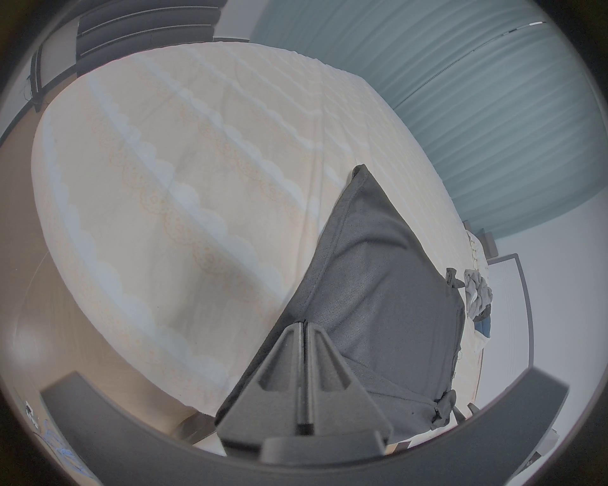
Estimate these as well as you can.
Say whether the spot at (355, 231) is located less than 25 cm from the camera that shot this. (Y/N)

Y

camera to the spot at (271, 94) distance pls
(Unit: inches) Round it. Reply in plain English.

From the lens, the spot at (271, 94) is about 7 in away.

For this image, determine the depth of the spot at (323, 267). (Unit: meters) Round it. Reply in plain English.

The distance between the lens and the spot at (323, 267) is 0.14 m.

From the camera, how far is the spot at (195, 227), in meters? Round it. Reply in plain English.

The distance from the camera to the spot at (195, 227) is 0.10 m.

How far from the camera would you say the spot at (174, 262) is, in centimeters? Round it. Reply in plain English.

Looking through the camera, the spot at (174, 262) is about 9 cm away.

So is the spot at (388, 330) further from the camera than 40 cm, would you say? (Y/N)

N

